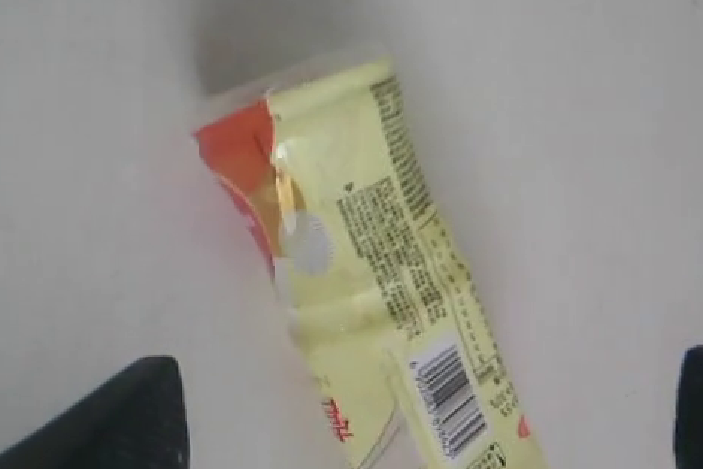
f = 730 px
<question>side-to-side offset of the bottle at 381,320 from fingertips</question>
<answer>1.3 centimeters left.</answer>
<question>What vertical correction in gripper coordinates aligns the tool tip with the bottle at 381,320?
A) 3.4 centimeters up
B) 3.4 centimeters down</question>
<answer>B</answer>
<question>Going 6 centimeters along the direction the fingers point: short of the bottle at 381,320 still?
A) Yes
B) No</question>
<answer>A</answer>
